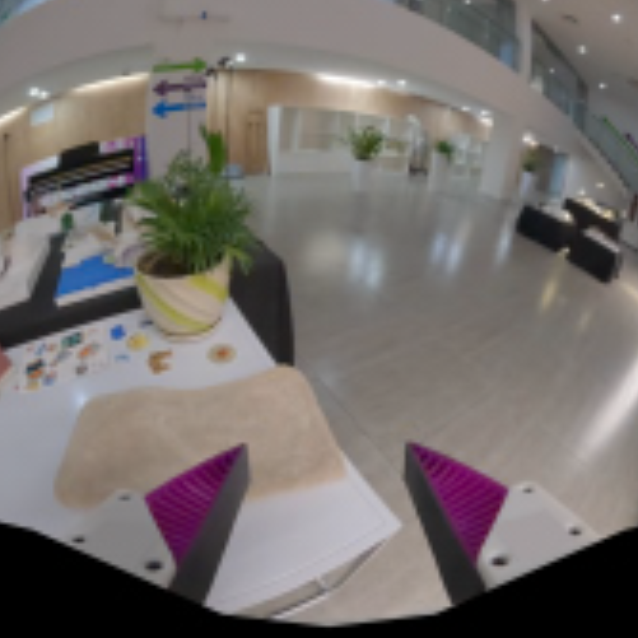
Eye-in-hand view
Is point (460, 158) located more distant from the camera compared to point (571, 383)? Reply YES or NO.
YES

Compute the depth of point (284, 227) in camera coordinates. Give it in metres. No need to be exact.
approximately 3.5 m

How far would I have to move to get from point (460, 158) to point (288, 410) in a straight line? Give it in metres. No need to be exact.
approximately 8.0 m

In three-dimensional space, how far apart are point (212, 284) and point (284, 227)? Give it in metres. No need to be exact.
approximately 3.1 m

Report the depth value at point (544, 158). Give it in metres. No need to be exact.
approximately 6.6 m

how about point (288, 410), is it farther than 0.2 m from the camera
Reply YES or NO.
YES

